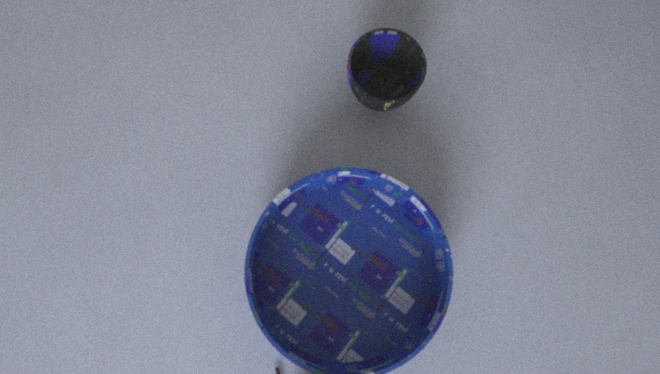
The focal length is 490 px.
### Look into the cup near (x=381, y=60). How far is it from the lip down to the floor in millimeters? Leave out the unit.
40

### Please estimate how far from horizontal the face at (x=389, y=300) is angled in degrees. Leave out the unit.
0

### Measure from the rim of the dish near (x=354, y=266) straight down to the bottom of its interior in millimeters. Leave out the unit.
42

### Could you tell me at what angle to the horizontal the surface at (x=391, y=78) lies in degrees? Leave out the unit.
0

